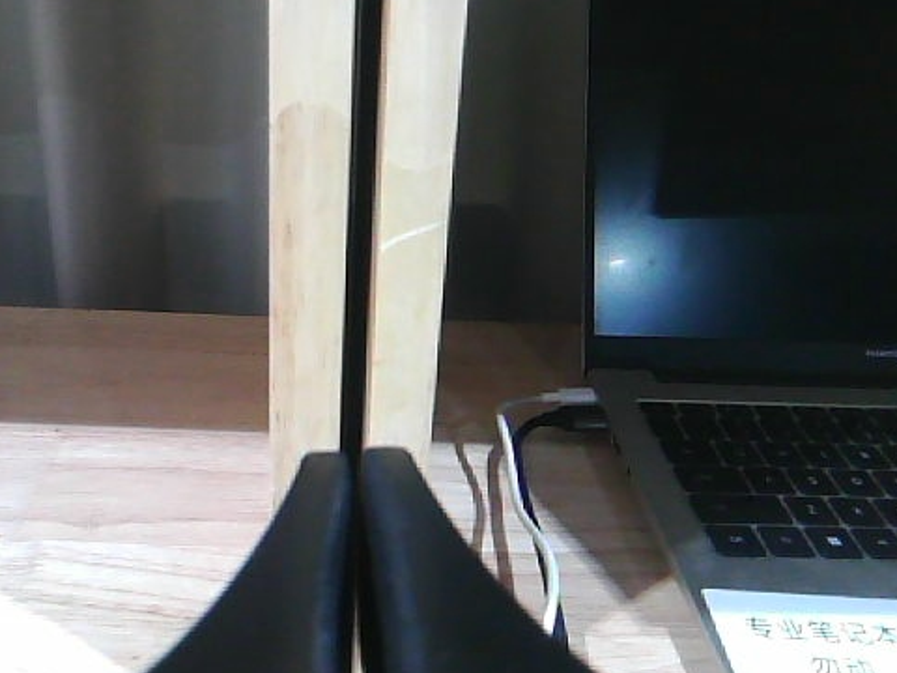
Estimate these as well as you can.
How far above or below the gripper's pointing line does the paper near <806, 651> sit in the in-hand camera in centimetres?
Around 15.6 cm down, I think.
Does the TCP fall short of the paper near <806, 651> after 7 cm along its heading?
Yes.
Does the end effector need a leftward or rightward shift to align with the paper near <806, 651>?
Right, no doubt.
